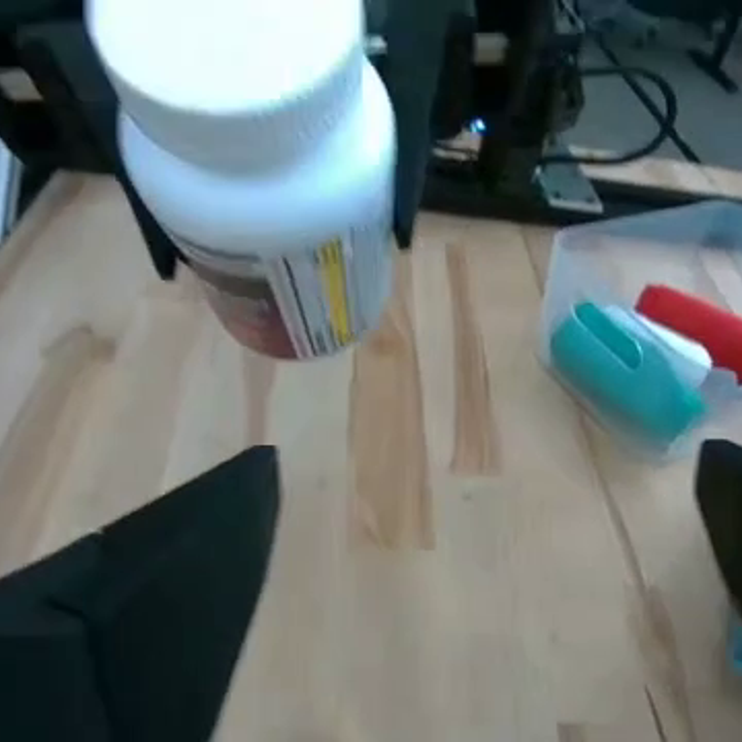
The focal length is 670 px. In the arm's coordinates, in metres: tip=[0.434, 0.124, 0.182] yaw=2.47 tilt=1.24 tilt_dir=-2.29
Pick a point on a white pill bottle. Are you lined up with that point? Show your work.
White pill bottle: pixel (254, 124)
Where the gripper would land if it went straight down: below the image
Offset right in the image ≈ -0.049 m
Offset up in the image ≈ 0.049 m
Image right, in the arm's axes = (cos(yaw), sin(yaw)) = (cos(2.47), sin(2.47)) = (-0.783, 0.622)
Image up, in the arm's axes = (-sin(yaw), cos(yaw)) = (-0.622, -0.783)
Move = offset right * image right + offset up * image up = -0.049 * (-0.783, 0.622) + 0.049 * (-0.622, -0.783) = (0.008, -0.069) m
Target = tip + move = (0.434, 0.124) + (0.008, -0.069) = (0.442, 0.055) m
Distance to move = sqrt(0.008^2 + (-0.069)^2) = 0.069 m
Lined up (within 0.02 m)? 0.069 >= 0.02, so no
